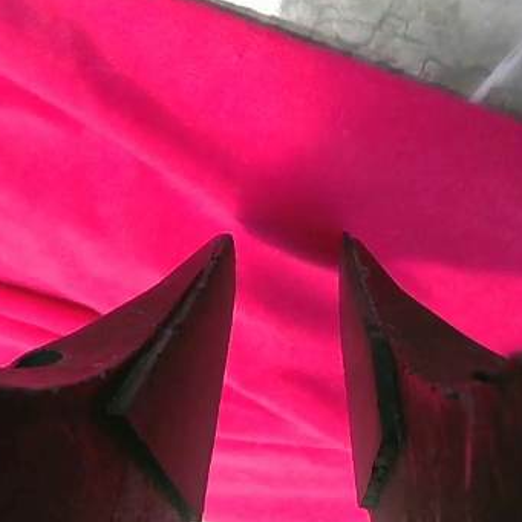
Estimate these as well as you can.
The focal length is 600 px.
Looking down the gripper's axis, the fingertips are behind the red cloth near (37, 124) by 2.6 cm.
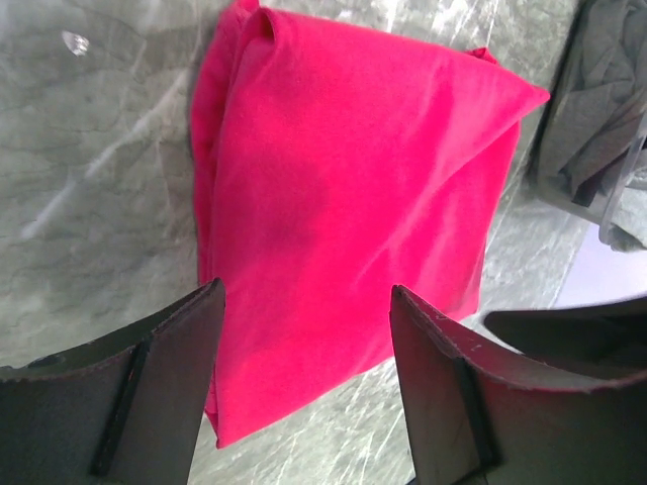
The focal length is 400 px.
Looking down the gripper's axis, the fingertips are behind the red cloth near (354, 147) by 6.5 cm.
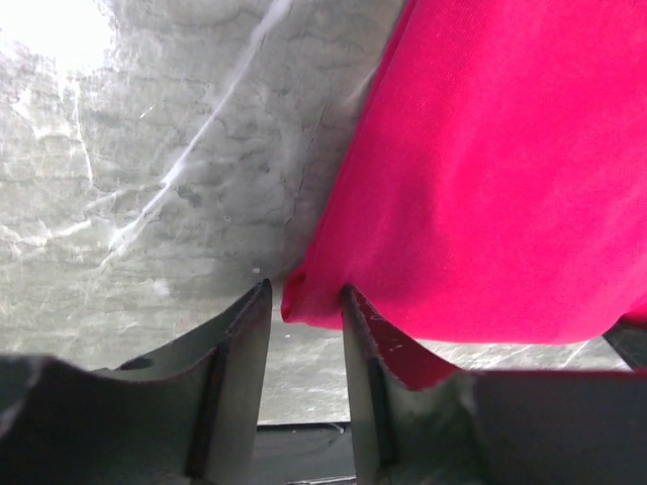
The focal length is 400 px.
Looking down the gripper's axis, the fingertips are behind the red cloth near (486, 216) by 1.9 cm.
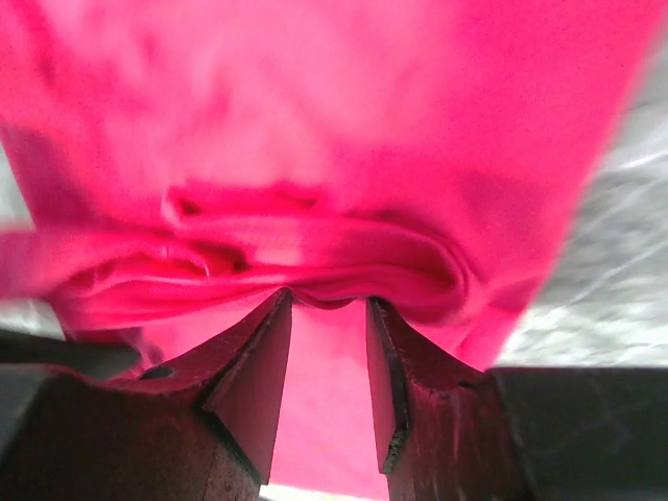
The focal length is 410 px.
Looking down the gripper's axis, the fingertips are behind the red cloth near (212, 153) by 2.9 cm.
